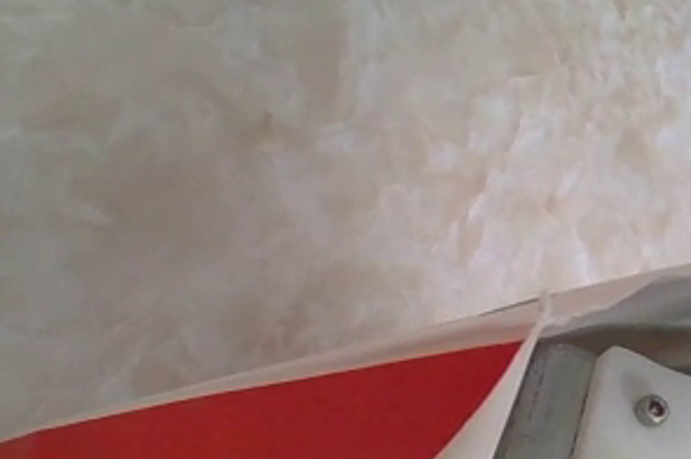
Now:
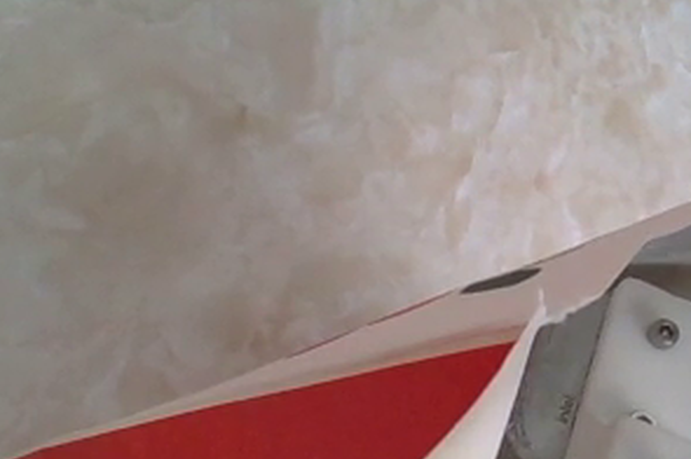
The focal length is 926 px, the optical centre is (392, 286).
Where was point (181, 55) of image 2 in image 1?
[212, 59]
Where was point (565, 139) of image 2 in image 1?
[578, 164]
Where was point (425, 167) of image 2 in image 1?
[440, 183]
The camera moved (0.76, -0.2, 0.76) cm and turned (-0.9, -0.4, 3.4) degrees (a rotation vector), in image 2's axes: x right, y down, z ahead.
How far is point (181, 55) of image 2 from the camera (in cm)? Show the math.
Same point in image 1: (212, 59)
Lens distortion: small
With the camera's turn undone = (212, 59) rotated by (0.9, 0.4, -3.4) degrees = (204, 55)
Parallax in x = 204 - 181 = 23 px
Pixels from centre = 204 - 392 = -188 px
Depth = (focal length * move right - pixels from centre * move ahead) / parallax = (926 * 0.76 - (-188) * 0.76) / 23 = (703.76 - (-142.88)) / 23 = 846.64 / 23 = 36.8 cm
